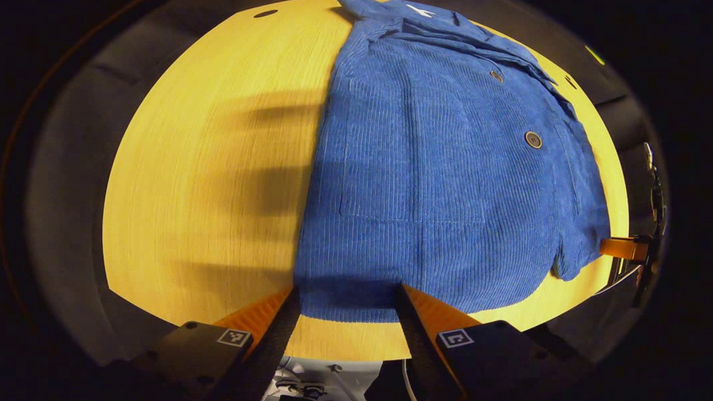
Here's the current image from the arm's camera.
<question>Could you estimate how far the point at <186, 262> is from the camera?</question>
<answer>It's 15.7 centimeters away.</answer>
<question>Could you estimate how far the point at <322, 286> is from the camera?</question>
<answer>It's 15.0 centimeters away.</answer>
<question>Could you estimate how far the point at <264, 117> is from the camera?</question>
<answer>It's 18.2 centimeters away.</answer>
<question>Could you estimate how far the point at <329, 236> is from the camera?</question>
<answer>It's 15.7 centimeters away.</answer>
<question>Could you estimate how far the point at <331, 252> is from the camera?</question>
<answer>It's 15.5 centimeters away.</answer>
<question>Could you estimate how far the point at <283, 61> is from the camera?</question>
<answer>It's 19.8 centimeters away.</answer>
